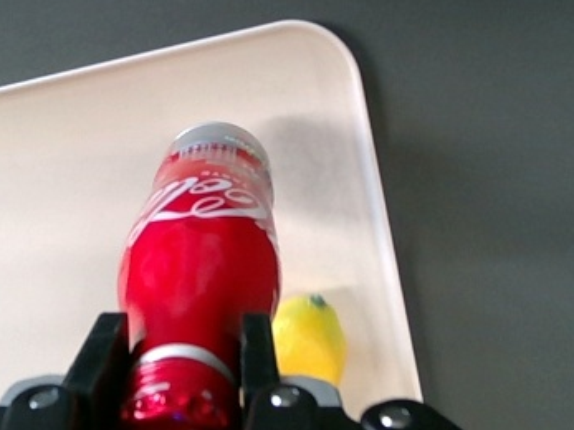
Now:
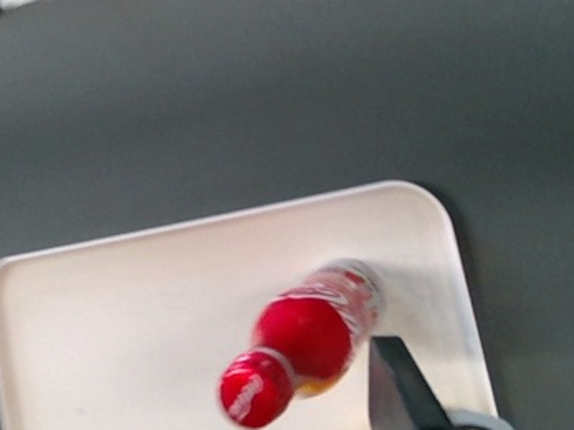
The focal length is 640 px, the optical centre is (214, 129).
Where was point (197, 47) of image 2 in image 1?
out of view
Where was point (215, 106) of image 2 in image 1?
out of view
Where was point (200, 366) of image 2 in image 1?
[62, 250]
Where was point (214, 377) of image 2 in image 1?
[78, 263]
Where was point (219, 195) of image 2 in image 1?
[75, 43]
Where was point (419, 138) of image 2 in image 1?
out of view
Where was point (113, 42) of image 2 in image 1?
out of view
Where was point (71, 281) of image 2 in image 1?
out of view
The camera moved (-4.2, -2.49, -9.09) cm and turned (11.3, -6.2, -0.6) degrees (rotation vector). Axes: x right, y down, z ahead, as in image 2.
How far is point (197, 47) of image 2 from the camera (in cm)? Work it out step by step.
Match in image 1: out of view, so can't triangulate
Depth ≈ 47.2 cm
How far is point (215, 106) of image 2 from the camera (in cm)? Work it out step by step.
Match in image 1: out of view, so can't triangulate
Depth ≈ 46.5 cm
